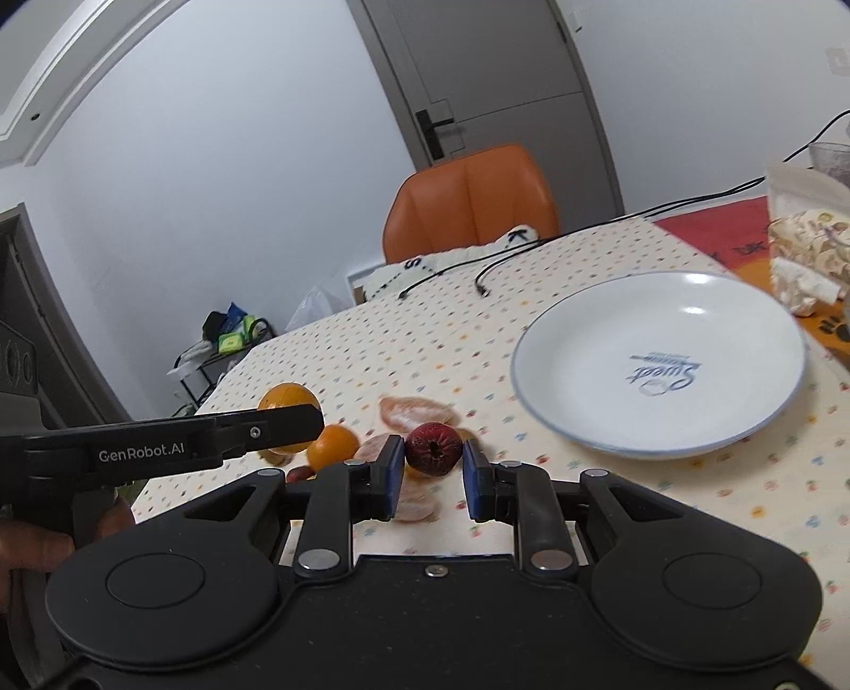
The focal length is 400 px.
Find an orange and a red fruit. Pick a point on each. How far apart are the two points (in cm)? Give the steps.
Orange: pixel (338, 444), depth ~ 27.6 cm
Red fruit: pixel (432, 446), depth ~ 13.5 cm
Offset across the image ~ 7.8 cm
Depth offset = 27.6 - 13.5 = 14.1 cm
Distance = sqrt(offset across the image**2 + depth offset**2) = sqrt(7.8**2 + 14.1**2) = 16.1 cm
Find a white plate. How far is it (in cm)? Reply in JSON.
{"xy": [651, 365], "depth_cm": 26.1}
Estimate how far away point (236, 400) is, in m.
0.499
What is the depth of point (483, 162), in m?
0.933
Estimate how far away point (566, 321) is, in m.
0.309
